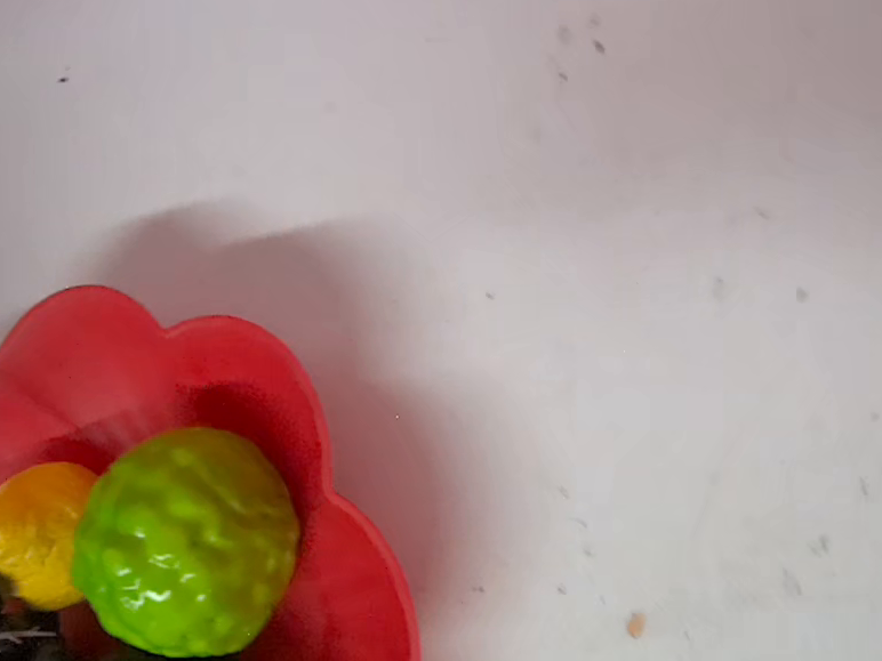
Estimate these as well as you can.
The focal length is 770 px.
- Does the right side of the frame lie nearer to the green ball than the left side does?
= no
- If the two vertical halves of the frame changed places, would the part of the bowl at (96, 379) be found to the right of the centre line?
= yes
